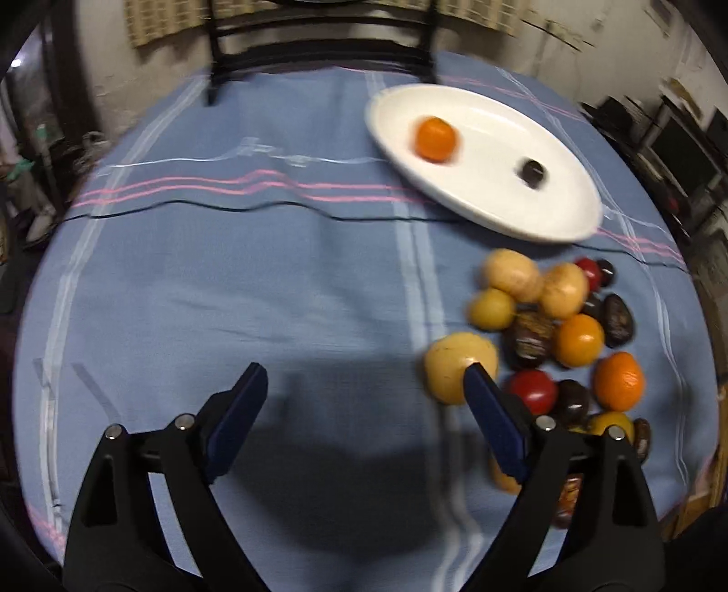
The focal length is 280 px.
[request] Is distance camera to pixel (x=236, y=98) smaller than 10 cm? Yes or no?
[reply] No
[request] Is distance camera to pixel (x=349, y=452) smaller than 20 cm? Yes or no?
[reply] Yes
[request] Is distance camera to pixel (x=453, y=290) smaller than 27 cm? Yes or no?
[reply] Yes
[request] Is distance camera to pixel (x=449, y=370) smaller than 10 cm? Yes or no?
[reply] No
[request] Is distance camera to pixel (x=229, y=278) smaller than 22 cm? Yes or no?
[reply] Yes
[request] Is distance camera to pixel (x=215, y=133) smaller than 60 cm? Yes or no?
[reply] Yes
[request] Estimate how far from the lens pixel (x=369, y=410) is. Use a full sentence.
[reply] The camera's distance to pixel (x=369, y=410) comes out to 14.0 cm.
